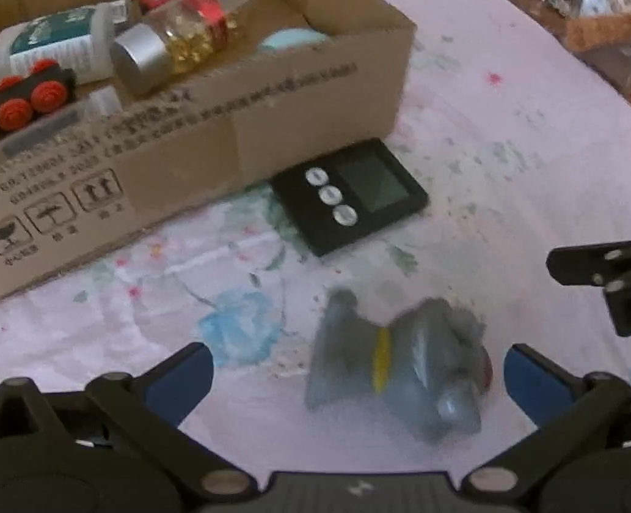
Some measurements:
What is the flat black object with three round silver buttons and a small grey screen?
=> A small digital timer or similar device
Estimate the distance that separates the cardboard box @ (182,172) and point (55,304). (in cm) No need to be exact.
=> 9
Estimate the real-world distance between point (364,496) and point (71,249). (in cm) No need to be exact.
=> 19
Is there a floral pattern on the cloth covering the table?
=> Yes, it is floral
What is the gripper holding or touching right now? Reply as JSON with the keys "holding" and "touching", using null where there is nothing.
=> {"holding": null, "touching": null}
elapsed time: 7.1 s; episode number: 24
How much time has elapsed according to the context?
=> The elapsed time is 7.1 s.
